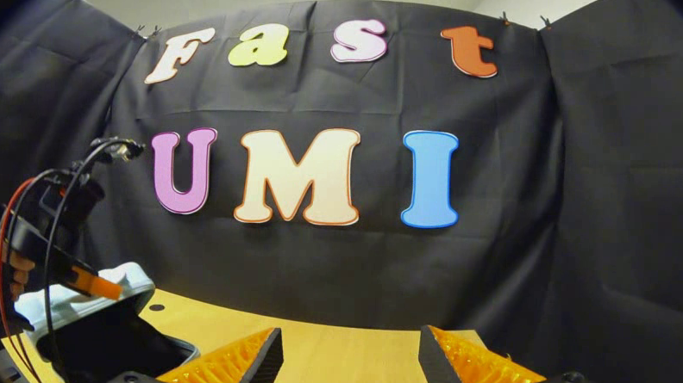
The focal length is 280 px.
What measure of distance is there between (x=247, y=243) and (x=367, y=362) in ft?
1.874

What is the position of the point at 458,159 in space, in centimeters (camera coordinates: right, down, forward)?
(37.6, -12.4, 84.2)

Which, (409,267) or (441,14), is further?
(441,14)

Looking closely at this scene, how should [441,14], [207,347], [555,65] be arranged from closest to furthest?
[207,347] < [555,65] < [441,14]

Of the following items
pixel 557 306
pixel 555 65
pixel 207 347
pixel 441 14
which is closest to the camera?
pixel 207 347

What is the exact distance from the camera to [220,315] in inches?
30.81

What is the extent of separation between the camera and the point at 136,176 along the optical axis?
0.973m

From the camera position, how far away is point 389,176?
86.2cm

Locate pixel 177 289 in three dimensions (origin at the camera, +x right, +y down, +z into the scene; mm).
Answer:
(-666, 425, 906)

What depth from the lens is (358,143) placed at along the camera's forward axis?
2.924ft

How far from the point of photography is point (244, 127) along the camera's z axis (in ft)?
3.071

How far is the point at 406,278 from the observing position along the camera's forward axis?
81.2 cm

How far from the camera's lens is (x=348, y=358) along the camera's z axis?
1.911 ft

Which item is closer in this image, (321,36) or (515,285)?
(515,285)

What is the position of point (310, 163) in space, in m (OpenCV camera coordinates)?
(-0.102, -0.105, 0.893)

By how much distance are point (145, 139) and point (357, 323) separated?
47.41 inches

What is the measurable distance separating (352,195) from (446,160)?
12.97 inches

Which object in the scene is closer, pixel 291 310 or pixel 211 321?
pixel 211 321

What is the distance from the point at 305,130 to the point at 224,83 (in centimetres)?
45.4

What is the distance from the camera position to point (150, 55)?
1085 millimetres

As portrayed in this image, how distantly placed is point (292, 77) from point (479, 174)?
778 mm

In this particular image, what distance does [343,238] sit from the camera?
0.850m

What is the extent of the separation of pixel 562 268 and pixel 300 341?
89.0 cm
